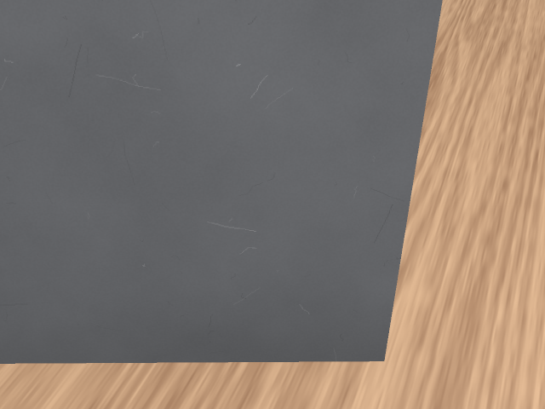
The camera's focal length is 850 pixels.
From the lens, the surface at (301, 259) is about 12.0 inches away.
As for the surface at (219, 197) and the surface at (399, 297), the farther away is the surface at (399, 297).
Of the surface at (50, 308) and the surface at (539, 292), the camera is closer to the surface at (50, 308).
